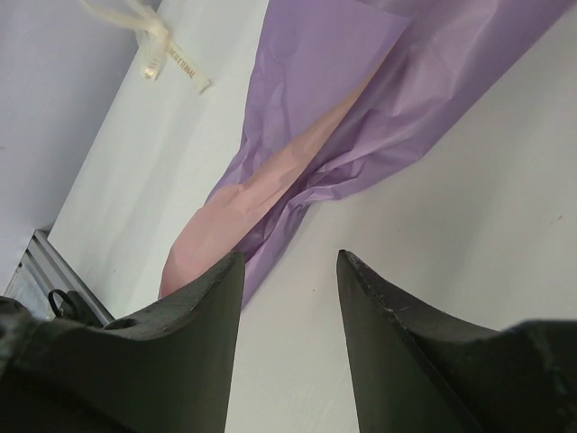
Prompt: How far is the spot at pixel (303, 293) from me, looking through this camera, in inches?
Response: Approx. 13.3 in.

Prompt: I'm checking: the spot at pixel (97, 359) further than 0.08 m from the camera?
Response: No.

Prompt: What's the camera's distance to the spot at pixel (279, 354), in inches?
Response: Approx. 13.2 in.

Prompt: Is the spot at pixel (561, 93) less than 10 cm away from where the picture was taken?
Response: No.

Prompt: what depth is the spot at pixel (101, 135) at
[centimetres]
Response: Approx. 63.4 cm.

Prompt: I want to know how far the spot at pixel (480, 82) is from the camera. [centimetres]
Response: Approx. 26.7 cm.

